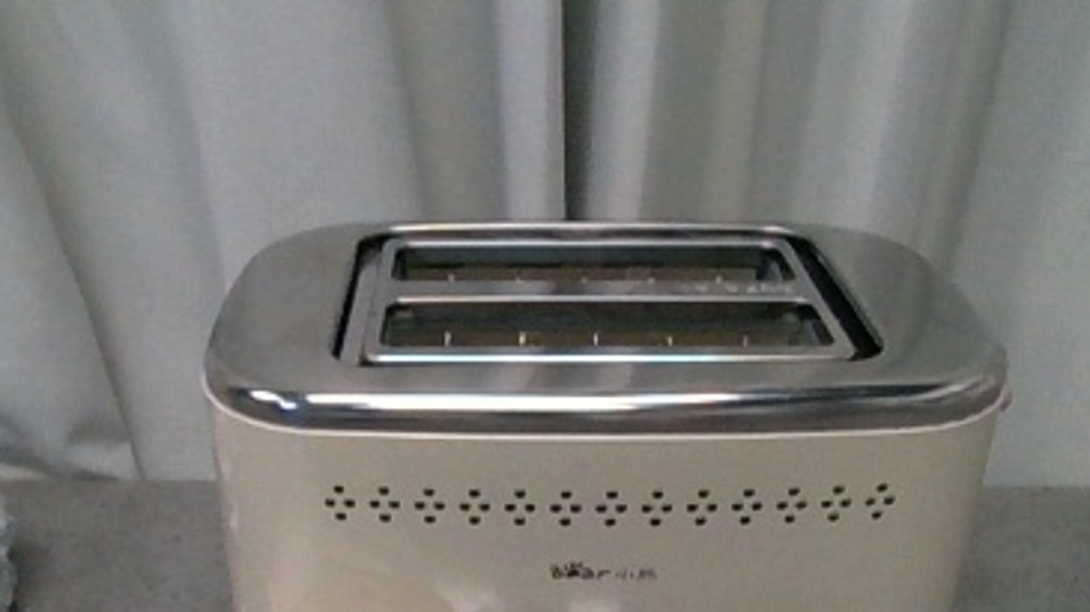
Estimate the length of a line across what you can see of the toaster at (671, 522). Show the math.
True span ~ 23.3 cm
Edge pixels: (225, 522), (969, 522)
Apparent span = 969 - 225 = 744 px
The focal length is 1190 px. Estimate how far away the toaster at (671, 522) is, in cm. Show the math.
Depth = focal length * true span / apparent span = 1190 * 23.3 / 744 = 37.3 cm
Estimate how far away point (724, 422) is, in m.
0.338
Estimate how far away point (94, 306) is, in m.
0.627
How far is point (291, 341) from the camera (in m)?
0.370
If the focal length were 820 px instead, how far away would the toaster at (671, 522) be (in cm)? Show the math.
Depth = focal length * true span / apparent span = 820 * 23.3 / 744 = 25.7 cm
